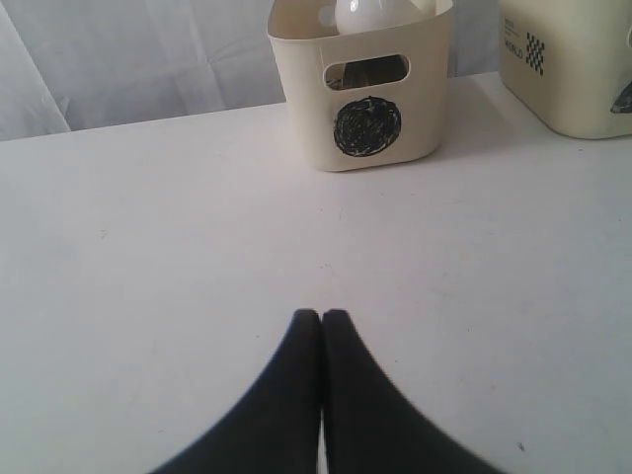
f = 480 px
<question>i need the depth for point column 346, row 263
Tell me briefly.</question>
<answer>It's 39.5 cm away.</answer>
<question>Point to any circle bin, then give the depth in cm.</question>
<answer>column 307, row 110, 46.6 cm</answer>
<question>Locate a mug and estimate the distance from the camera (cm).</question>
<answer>I can't find the mug in this picture.</answer>
